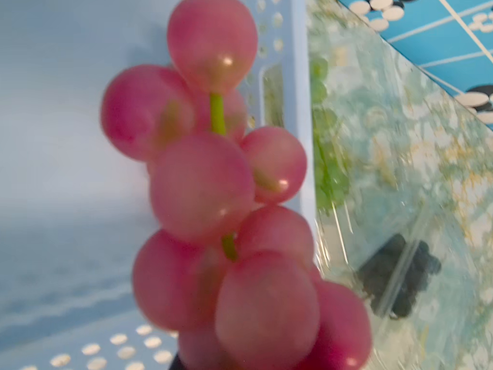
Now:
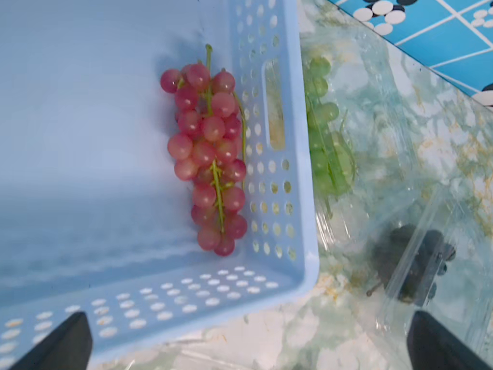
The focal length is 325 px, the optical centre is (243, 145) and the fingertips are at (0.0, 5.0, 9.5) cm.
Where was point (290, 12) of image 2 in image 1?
[298, 12]
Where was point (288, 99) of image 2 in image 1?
[292, 108]
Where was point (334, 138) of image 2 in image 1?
[329, 148]
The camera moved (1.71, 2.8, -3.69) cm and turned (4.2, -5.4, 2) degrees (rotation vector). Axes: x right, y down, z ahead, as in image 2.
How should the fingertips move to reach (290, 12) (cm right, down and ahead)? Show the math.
Match in image 1: (298, 12)
Lens distortion: small
Corrected for the turn = (298, 12) rotated by (-4.2, 5.4, -2) degrees = (324, 34)
Parallax in x = 324 - 290 = 34 px
Pixels from centre = 324 - 243 = 81 px
Depth = (focal length · move right - pixels from centre · move ahead) / parallax = (325 · 1.71 - 81 · (-3.69)) / 34 = (555.75 - (-298.89)) / 34 = 854.64 / 34 = 25.1 cm
Right of the camera ≈ 3.6 cm
Down from the camera ≈ -9.6 cm
Offset = (right, down, depth) - fingertips = (3.6, -9.6, 25.1) - (0.0, 5.0, 9.5) = (3.6, -14.6, 15.6) cm
Would the fingertips close on that exact spot? no
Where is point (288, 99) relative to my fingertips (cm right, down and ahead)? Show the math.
Match in image 1: (292, 108)
Lens distortion: small
Corrected for the turn = (292, 108) rotated by (-4.2, 5.4, -2) degrees = (323, 129)
Parallax in x = 323 - 288 = 35 px
Pixels from centre = 323 - 243 = 80 px
Depth = (focal length · move right - pixels from centre · move ahead) / parallax = (325 · 1.71 - 80 · (-3.69)) / 35 = (555.75 - (-295.2)) / 35 = 850.95 / 35 = 24.3 cm
Right of the camera ≈ 3.4 cm
Down from the camera ≈ -3.2 cm
Offset = (right, down, depth) - fingertips = (3.4, -3.2, 24.3) - (0.0, 5.0, 9.5) = (3.4, -8.2, 14.8) cm
Would the fingertips close on that exact spot? no
